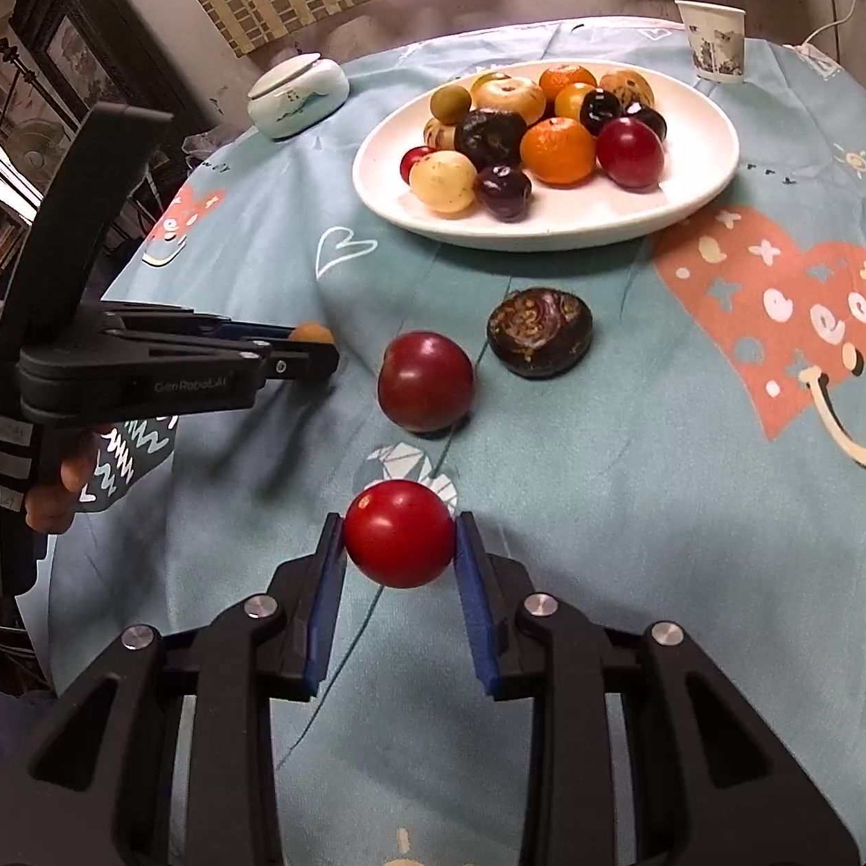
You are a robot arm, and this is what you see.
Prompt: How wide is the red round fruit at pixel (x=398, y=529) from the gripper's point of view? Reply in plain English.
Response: I'd estimate 1.1 inches.

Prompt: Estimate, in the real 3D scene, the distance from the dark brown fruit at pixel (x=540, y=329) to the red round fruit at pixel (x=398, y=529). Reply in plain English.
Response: 3.8 inches or so.

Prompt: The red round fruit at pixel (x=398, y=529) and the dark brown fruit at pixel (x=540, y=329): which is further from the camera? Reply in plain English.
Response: the dark brown fruit

